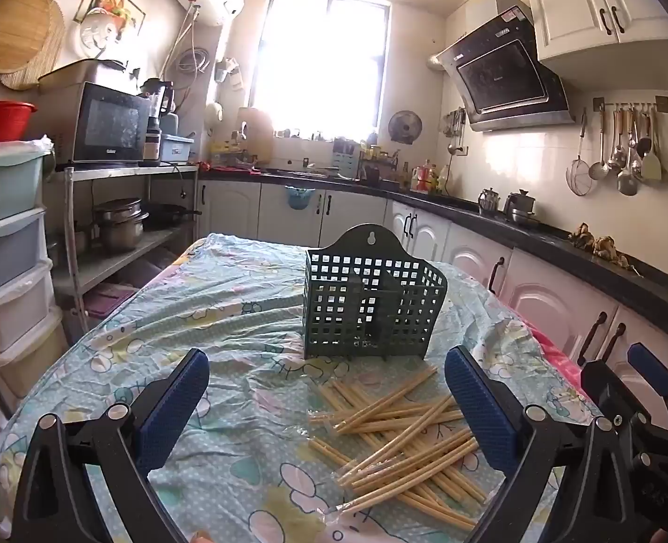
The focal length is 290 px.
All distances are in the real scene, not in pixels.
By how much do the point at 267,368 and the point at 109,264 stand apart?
3.046 feet

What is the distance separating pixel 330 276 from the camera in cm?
39.4

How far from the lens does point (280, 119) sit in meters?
2.152

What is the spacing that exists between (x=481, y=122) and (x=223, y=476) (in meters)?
2.020

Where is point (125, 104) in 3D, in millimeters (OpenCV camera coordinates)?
(-725, -594, 685)

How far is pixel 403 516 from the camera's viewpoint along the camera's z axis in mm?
158

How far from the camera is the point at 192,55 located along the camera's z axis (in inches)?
55.67

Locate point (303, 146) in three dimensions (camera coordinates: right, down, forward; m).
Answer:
(-0.239, -1.020, 2.194)

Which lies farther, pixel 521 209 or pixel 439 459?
pixel 521 209

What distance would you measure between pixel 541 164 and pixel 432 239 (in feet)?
2.447

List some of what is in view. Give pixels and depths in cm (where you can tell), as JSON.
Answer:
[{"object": "green basket", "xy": [372, 298], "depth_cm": 35.3}, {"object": "counter", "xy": [469, 213]}]

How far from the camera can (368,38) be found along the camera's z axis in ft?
6.565

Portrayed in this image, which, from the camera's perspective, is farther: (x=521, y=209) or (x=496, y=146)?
(x=496, y=146)

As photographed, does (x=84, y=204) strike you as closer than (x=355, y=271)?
No

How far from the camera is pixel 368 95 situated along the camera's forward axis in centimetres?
217.8

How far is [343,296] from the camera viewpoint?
13.08 inches

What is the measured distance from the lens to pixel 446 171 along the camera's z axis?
1.934 m

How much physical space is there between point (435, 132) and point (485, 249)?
1827mm
